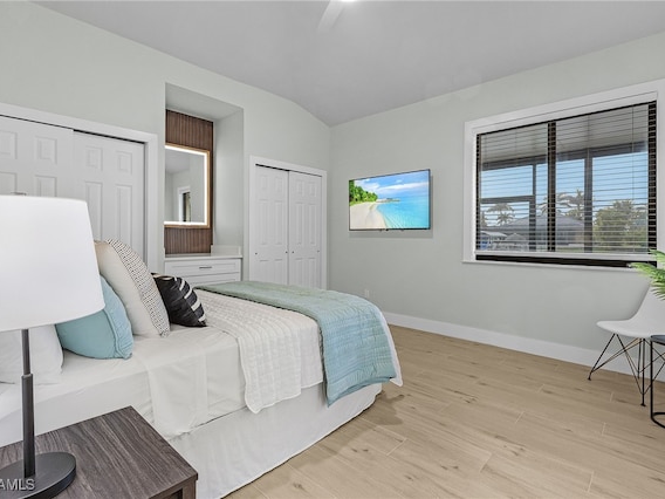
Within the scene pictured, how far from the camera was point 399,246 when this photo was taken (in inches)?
176

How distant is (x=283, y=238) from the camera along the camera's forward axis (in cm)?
462

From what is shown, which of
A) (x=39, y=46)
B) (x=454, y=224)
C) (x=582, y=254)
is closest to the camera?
(x=39, y=46)

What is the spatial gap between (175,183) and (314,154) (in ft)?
5.94

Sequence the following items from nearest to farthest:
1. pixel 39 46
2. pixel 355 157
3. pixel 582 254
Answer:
pixel 39 46, pixel 582 254, pixel 355 157

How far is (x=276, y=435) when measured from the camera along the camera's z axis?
5.80 feet

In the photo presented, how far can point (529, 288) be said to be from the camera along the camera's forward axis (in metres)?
3.51

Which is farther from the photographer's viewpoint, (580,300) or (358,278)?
(358,278)

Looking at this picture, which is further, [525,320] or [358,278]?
[358,278]

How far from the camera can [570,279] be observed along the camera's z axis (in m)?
3.26

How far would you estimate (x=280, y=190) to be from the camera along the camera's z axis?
4.57m

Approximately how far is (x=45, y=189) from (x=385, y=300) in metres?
3.57

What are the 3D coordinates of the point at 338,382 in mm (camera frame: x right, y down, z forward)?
(33, 694, 1927)

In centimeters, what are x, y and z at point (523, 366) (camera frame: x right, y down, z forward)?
(162, 99, 315)

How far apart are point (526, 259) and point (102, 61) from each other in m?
4.18

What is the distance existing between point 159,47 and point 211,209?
70.5 inches

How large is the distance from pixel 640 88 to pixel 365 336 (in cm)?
295

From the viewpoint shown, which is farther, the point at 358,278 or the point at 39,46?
the point at 358,278

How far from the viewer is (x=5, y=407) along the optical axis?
1.08 metres

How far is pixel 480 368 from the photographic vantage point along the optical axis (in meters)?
3.07

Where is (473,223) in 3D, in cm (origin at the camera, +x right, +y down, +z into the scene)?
(148, -28, 388)

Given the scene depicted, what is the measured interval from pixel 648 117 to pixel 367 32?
2.44m

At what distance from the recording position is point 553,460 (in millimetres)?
1819
